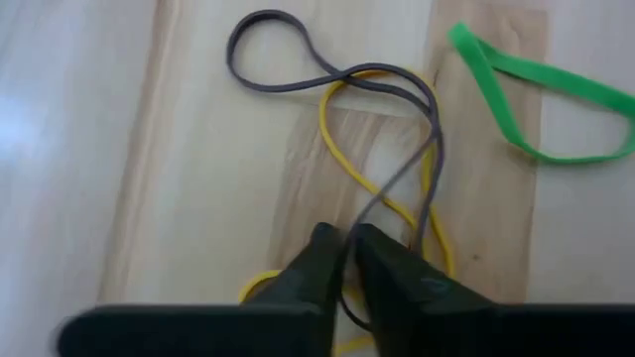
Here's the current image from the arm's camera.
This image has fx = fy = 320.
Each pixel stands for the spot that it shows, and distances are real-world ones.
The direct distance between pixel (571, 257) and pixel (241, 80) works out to 117 mm.
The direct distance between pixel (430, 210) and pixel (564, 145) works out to 47 mm.
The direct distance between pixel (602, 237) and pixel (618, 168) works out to 22 mm.
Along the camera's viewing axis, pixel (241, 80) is 104 mm out.
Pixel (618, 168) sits 99 mm from the camera.
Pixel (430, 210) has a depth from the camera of 100 mm.
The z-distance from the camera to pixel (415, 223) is 100 mm.
